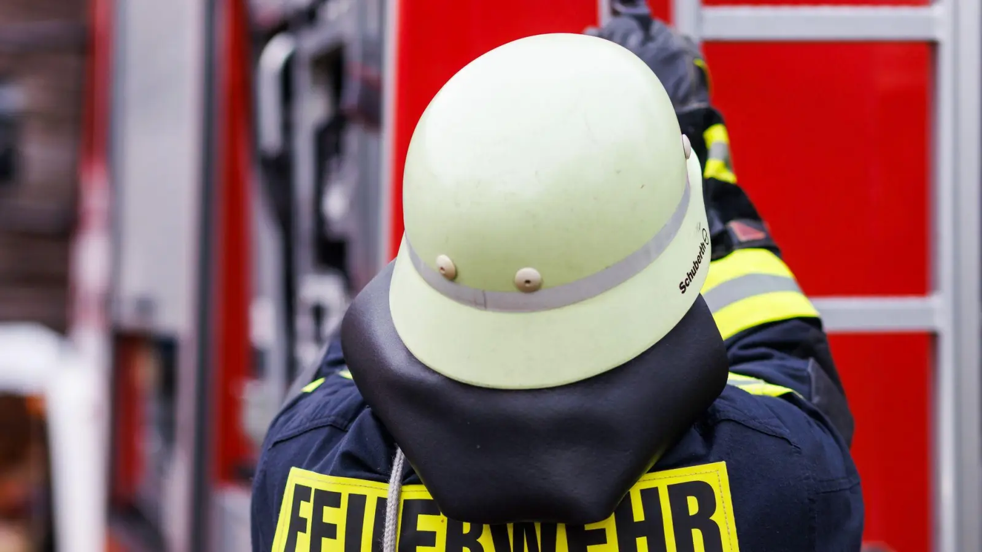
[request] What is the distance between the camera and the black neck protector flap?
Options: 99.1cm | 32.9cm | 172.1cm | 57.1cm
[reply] 99.1cm
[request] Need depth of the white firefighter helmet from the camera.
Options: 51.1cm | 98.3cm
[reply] 98.3cm
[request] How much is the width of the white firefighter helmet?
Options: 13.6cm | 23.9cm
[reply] 23.9cm
